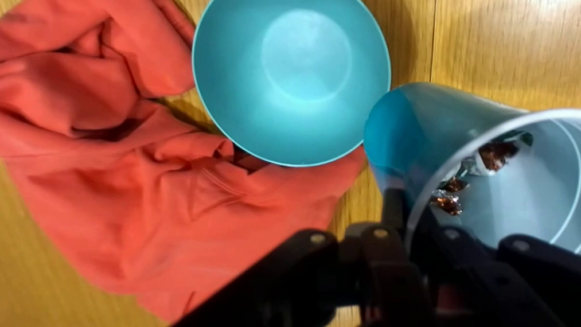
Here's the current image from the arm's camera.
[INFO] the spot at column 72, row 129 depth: 384 millimetres
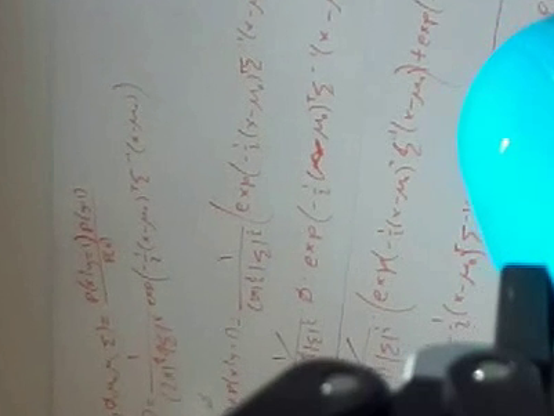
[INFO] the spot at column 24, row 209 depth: 2184 millimetres
